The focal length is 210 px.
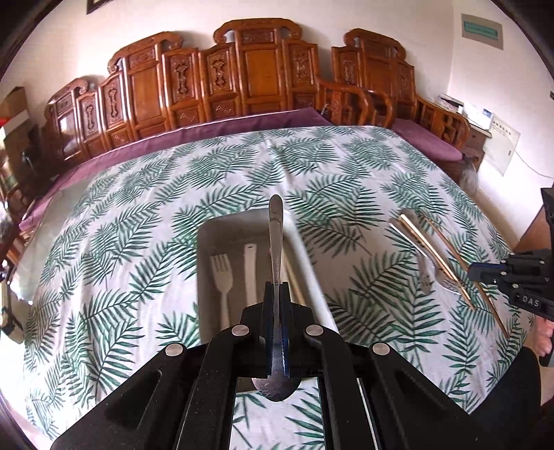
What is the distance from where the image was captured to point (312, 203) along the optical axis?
0.370m

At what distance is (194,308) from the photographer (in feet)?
0.798

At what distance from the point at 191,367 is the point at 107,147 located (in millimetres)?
1563

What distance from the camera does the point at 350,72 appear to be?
40.17 inches

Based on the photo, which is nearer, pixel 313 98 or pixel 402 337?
pixel 402 337

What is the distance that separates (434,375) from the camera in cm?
16.4

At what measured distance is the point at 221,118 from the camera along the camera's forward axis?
1.093m

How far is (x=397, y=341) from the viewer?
20.4 centimetres

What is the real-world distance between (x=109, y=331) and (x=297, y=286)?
0.900 ft

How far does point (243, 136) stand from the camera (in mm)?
588

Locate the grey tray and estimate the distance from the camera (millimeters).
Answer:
(208, 249), 269 millimeters

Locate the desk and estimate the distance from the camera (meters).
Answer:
(104, 242), 0.318 meters

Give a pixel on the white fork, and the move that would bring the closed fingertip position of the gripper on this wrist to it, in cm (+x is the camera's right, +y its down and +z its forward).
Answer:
[221,273], offset (-7.2, 1.5, 13.8)

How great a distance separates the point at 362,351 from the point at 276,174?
0.407 m

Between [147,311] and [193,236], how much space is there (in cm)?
14.1

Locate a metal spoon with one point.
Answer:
(276,242)

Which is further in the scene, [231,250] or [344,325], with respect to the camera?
[231,250]

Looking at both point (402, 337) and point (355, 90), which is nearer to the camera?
point (402, 337)

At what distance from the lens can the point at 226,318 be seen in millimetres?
231

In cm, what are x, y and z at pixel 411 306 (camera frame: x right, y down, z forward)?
(18.1, 9.5, 23.3)

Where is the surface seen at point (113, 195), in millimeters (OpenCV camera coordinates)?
(-422, -104, 426)
